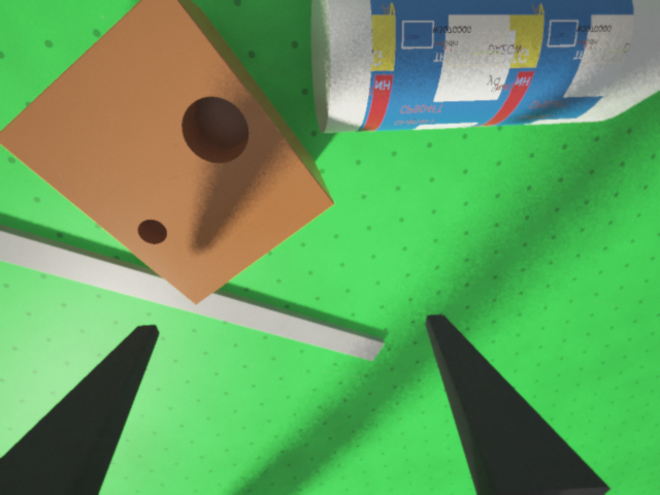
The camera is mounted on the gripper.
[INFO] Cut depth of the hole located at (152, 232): 1.0 centimetres
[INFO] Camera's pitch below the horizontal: 61 deg
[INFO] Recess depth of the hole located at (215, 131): 2.7 centimetres
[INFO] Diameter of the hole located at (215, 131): 2.3 centimetres
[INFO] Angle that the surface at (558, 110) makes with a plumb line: 42 deg
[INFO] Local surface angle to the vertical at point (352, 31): 76 deg
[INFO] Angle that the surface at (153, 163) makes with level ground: 0 deg
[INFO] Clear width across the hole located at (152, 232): 1.1 centimetres
